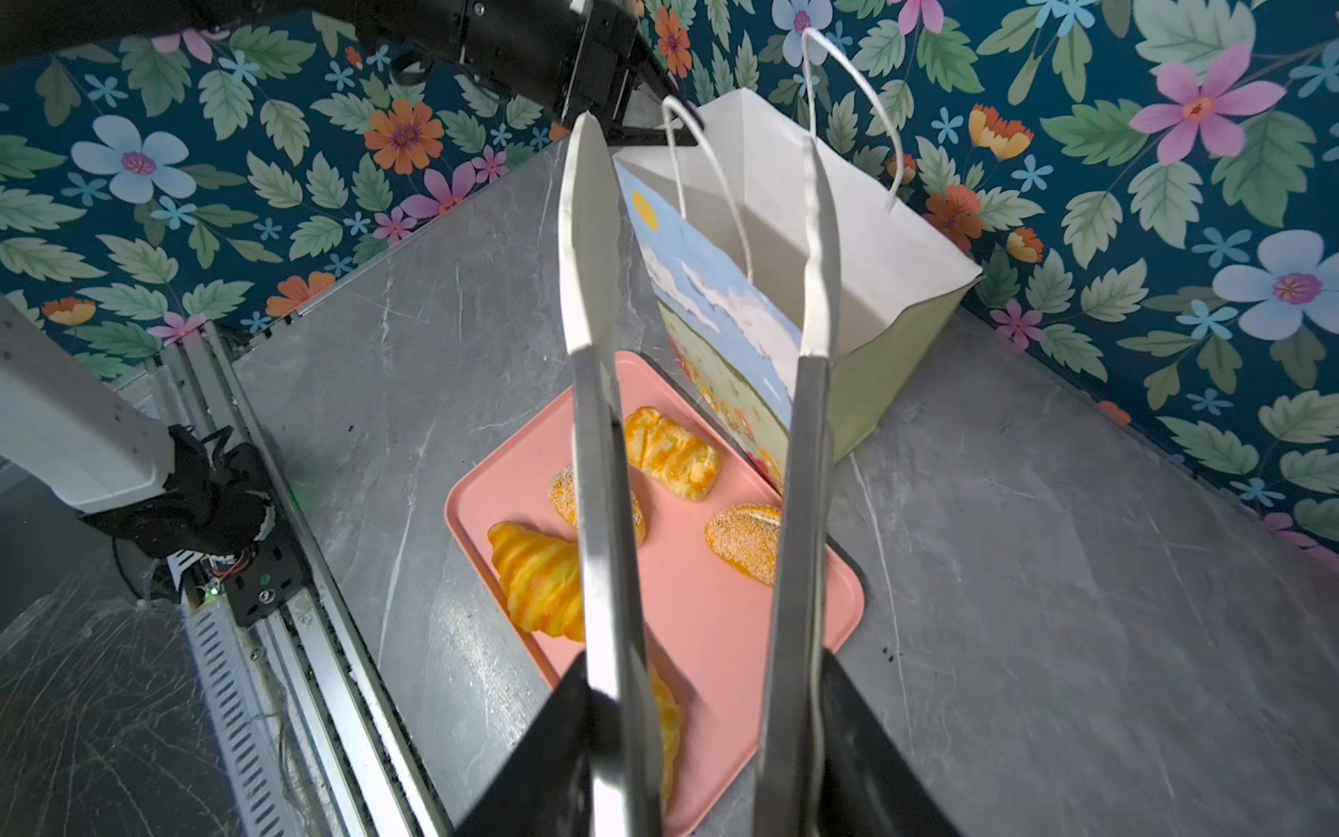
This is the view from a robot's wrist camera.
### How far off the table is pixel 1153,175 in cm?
About 20.2 centimetres.

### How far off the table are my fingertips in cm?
About 38.6 centimetres.

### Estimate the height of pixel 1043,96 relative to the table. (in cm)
About 21.7 centimetres.

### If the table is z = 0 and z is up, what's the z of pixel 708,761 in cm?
About 0.0 centimetres.

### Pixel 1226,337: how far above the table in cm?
About 12.1 centimetres.

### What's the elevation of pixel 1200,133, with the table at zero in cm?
About 24.0 centimetres.

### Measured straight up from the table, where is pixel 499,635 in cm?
About 0.0 centimetres.

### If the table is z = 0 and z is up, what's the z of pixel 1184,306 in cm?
About 12.6 centimetres.

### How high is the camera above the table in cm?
About 49.2 centimetres.

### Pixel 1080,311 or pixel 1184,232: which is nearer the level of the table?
Pixel 1080,311.

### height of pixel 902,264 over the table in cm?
About 21.3 centimetres.

